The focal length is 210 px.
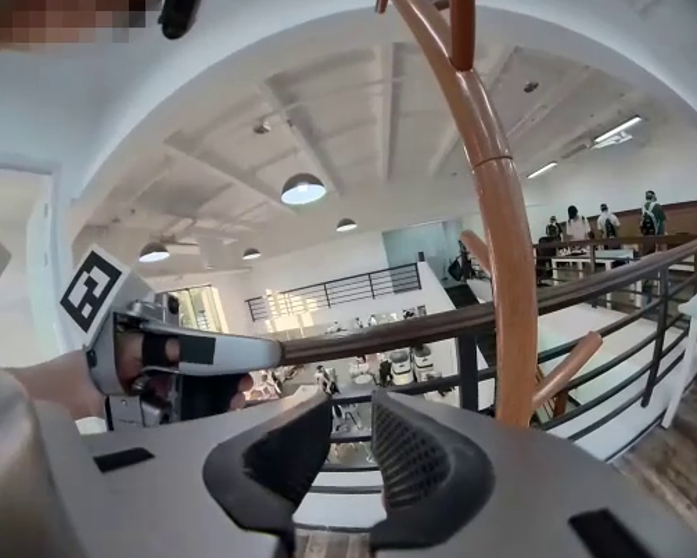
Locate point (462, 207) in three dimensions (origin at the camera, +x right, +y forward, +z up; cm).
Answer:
(351.4, 588.8, 227.1)

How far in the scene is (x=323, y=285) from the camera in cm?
676.9

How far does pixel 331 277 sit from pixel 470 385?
20.290ft

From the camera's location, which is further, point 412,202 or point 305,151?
point 412,202

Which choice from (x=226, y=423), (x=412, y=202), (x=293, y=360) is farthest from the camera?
(x=412, y=202)

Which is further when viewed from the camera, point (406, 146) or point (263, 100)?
point (406, 146)

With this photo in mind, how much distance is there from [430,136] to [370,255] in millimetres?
3681

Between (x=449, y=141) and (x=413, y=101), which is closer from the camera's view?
(x=413, y=101)

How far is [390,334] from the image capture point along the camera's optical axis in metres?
0.646

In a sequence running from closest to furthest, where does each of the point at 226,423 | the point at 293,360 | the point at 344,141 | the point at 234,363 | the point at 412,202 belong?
the point at 226,423
the point at 234,363
the point at 293,360
the point at 344,141
the point at 412,202

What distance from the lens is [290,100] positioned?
243.7cm

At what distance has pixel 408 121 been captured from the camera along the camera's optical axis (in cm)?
353.6

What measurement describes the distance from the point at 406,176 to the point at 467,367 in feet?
20.734

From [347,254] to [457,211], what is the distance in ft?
12.245

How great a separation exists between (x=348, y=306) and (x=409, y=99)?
5.593 meters

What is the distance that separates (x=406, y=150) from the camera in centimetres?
458.4

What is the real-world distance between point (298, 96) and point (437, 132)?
10.230ft

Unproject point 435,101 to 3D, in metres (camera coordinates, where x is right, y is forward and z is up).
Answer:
(1.553, 3.000, 3.235)

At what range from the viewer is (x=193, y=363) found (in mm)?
119

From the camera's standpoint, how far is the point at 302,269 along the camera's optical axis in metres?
6.762

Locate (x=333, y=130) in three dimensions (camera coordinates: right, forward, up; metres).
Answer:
(-0.296, 3.529, 2.813)

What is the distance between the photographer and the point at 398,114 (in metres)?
3.326

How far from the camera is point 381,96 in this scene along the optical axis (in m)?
2.817
